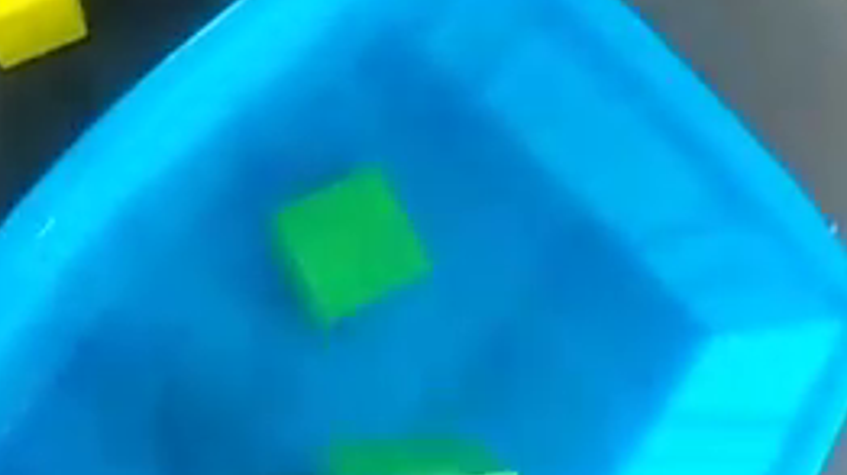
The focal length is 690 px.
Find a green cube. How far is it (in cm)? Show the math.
Location: (350, 243)
Edges: (291, 275), (405, 215)
Apparent size = sqrt((405 - 291)**2 + (275 - 215)**2) = 129 px
Physical size ~ 3.1 cm
Depth = focal length * physical size / apparent size = 690 * 3.1 / 129 = 16.6 cm
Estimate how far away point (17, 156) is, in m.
0.168
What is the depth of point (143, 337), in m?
0.167
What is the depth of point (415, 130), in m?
0.197
